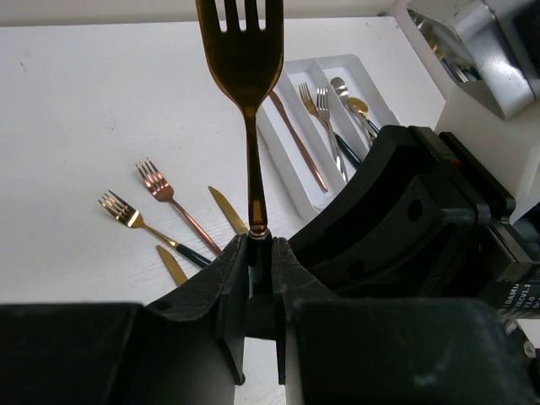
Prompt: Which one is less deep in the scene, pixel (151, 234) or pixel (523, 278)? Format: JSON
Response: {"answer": "pixel (523, 278)"}

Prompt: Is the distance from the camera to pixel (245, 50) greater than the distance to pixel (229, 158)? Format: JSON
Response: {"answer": false}

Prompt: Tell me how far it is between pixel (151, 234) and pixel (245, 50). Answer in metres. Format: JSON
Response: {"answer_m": 0.354}

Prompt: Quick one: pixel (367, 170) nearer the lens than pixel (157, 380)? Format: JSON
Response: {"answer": false}

